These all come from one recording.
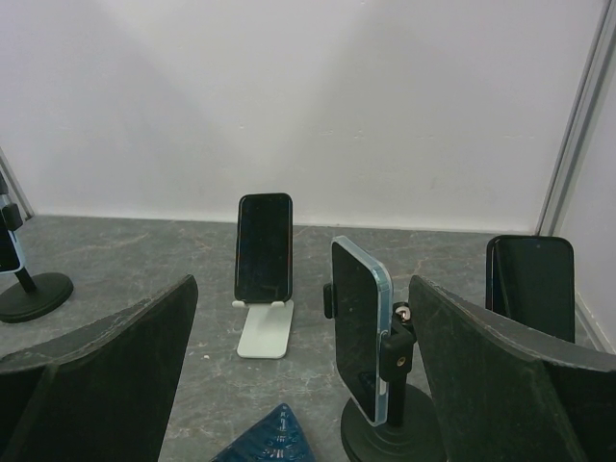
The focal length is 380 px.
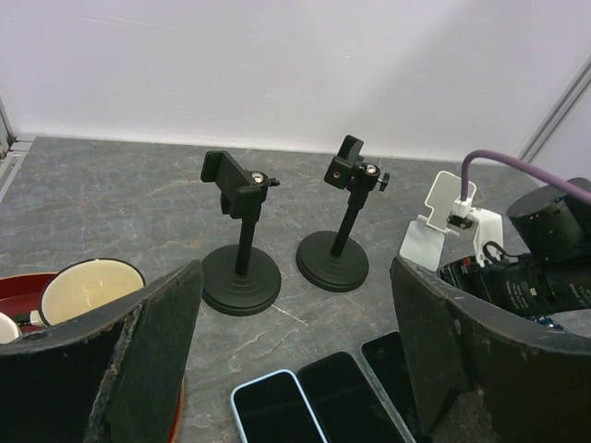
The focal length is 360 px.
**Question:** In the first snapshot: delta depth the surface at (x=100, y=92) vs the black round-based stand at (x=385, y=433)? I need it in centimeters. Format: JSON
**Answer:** {"estimate_cm": 36.6}

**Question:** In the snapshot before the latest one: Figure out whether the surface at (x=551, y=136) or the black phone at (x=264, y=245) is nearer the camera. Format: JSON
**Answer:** {"estimate": "black phone at (x=264, y=245)"}

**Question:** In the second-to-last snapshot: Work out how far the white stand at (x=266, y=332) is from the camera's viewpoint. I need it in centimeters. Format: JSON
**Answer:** {"estimate_cm": 52.5}

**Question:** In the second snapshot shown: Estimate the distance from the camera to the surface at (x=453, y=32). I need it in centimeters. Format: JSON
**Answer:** {"estimate_cm": 70.6}

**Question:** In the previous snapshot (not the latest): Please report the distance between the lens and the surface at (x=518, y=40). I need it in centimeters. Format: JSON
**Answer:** {"estimate_cm": 57.9}

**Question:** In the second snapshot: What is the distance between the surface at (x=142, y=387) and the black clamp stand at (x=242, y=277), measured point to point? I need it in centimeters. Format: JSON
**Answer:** {"estimate_cm": 38.7}

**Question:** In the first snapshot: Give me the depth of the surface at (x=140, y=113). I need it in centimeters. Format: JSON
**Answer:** {"estimate_cm": 75.4}

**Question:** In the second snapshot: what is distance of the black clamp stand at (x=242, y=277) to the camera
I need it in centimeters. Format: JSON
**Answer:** {"estimate_cm": 47.6}

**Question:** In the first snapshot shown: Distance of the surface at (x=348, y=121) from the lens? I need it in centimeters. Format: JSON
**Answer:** {"estimate_cm": 69.0}

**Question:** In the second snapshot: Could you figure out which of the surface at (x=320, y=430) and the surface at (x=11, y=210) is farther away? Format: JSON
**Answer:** {"estimate": "surface at (x=11, y=210)"}

